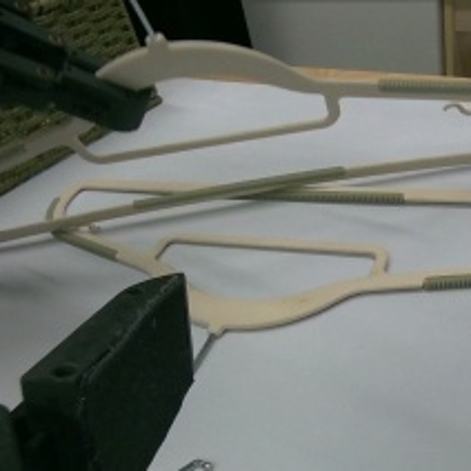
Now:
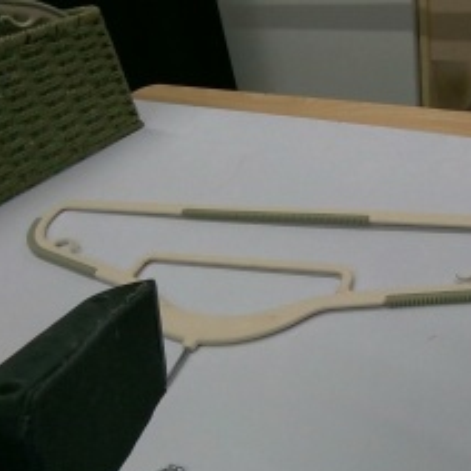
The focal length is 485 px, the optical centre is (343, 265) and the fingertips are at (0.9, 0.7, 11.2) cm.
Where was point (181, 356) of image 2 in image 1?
[206, 342]
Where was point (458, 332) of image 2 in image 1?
out of view
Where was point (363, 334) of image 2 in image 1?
[400, 319]
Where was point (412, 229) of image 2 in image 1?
[450, 206]
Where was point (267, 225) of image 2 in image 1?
[294, 203]
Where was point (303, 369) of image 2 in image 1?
[336, 357]
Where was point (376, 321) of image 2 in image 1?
[413, 304]
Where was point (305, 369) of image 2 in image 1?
[339, 357]
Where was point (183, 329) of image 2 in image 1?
[209, 315]
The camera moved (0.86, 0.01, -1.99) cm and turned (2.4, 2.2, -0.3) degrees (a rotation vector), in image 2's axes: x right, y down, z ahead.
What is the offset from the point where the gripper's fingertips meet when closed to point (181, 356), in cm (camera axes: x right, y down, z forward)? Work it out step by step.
Same point in image 1: (206, 342)
Lens distortion: small
With the camera's turn undone = (206, 342) rotated by (-2.4, -2.2, 0.3) degrees = (184, 363)
Disparity in y = 363 - 356 = 7 px, too small to triangulate
Estimated depth: about 26.2 cm
Right of the camera = (x - centre x) * depth / focal length = (181 - 343) * 26.2 / 485 = -8.8 cm
Down from the camera = (y - centre y) * depth / focal length = (356 - 265) * 26.2 / 485 = 4.9 cm
Offset = (right, down, depth) - fingertips = (-8.8, 4.9, 26.2) - (0.9, 0.7, 11.2) = (-9.7, 4.2, 15.0) cm
If I closed now, would that point be between the fingertips? no
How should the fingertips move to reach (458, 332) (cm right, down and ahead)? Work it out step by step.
Same point in image 1: out of view, so can't triangulate
Estimated depth: about 24.9 cm
Right of the camera = (x - centre x) * depth / focal length = (458 - 343) * 24.9 / 485 = 5.9 cm
Down from the camera = (y - centre y) * depth / focal length = (332 - 265) * 24.9 / 485 = 3.4 cm
Offset = (right, down, depth) - fingertips = (5.9, 3.4, 24.9) - (0.9, 0.7, 11.2) = (5.0, 2.7, 13.7) cm
If I closed now, would that point be between the fingertips? no
